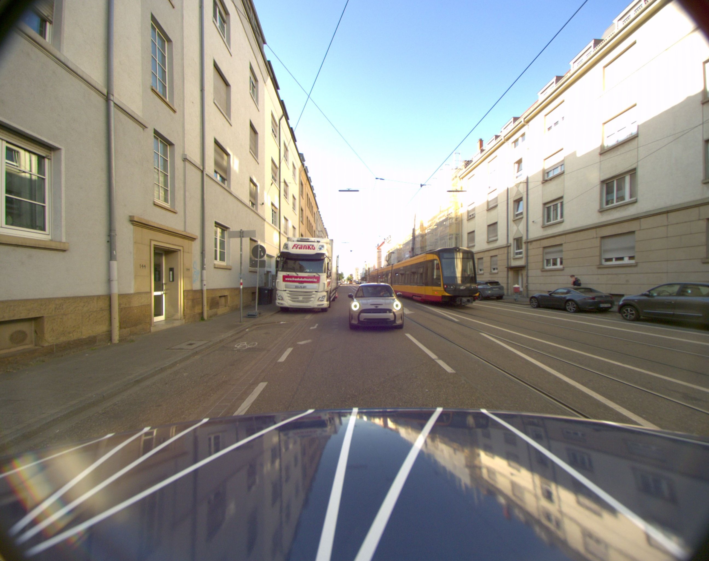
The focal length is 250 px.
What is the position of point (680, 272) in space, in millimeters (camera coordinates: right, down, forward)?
(14263, -493, 10956)

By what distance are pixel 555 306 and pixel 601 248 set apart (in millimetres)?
5117

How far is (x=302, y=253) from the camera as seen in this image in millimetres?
11620

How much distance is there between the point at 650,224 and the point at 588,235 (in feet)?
9.99

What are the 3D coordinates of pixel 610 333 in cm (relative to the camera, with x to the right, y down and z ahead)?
(787, 156, 768)

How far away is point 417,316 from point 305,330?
17.1 feet

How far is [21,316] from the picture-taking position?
401 centimetres

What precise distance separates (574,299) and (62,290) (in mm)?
17690

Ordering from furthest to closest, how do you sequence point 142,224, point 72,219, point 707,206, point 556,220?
point 556,220 → point 707,206 → point 142,224 → point 72,219

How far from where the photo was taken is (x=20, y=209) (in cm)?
419

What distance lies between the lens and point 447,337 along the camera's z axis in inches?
281

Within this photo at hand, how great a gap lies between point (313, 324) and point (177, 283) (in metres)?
4.65

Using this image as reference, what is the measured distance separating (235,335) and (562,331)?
404 inches

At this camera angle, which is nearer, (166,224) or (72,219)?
(72,219)

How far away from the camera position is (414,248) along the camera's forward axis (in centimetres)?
4490

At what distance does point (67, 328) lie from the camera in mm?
4701

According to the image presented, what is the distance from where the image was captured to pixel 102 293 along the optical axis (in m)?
5.41

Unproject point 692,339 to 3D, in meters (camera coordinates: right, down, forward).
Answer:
(9.72, 1.61, 7.18)

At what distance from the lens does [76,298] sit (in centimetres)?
488

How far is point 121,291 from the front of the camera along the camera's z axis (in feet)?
19.2

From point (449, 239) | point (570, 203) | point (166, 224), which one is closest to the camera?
point (166, 224)

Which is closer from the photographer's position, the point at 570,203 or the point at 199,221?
the point at 199,221

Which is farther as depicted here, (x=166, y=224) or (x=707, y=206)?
(x=707, y=206)
